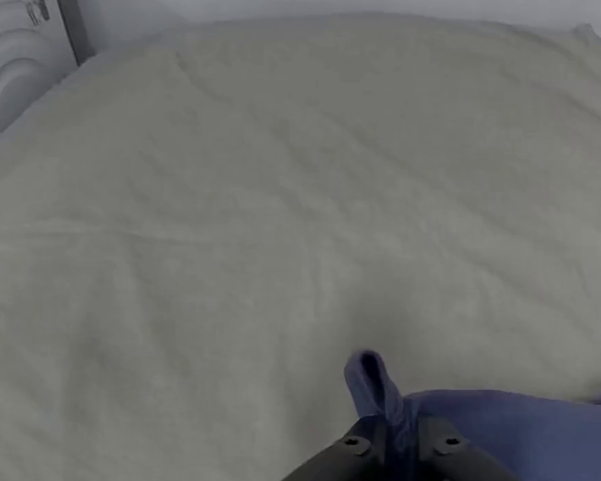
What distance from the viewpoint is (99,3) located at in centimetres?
101.9

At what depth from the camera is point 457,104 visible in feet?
1.441

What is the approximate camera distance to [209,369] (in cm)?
25.7

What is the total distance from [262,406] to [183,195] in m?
0.234

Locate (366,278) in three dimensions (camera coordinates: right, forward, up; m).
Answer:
(0.048, 0.283, -0.028)

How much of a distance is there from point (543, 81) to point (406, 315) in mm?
464

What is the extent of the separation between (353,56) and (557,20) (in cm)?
65.0

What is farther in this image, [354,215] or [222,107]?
[222,107]

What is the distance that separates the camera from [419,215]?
317mm

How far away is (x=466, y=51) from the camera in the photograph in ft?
1.902

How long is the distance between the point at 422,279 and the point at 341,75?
38.2 cm

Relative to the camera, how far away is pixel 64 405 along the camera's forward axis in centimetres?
25.3

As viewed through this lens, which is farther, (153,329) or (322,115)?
(322,115)

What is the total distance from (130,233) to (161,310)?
10.6cm

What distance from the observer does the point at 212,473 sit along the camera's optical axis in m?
0.209

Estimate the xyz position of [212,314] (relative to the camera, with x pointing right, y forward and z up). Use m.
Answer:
(-0.067, 0.286, -0.054)

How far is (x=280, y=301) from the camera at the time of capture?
284 millimetres

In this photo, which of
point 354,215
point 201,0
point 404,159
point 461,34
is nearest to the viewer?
point 354,215

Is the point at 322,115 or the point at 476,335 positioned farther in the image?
the point at 322,115

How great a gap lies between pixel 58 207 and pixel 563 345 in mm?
526

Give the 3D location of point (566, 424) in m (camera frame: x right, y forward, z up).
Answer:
(0.119, 0.139, -0.088)

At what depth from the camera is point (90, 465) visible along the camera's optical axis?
0.220 m

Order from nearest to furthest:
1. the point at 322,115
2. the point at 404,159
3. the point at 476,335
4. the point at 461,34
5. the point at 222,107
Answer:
1. the point at 476,335
2. the point at 404,159
3. the point at 322,115
4. the point at 222,107
5. the point at 461,34
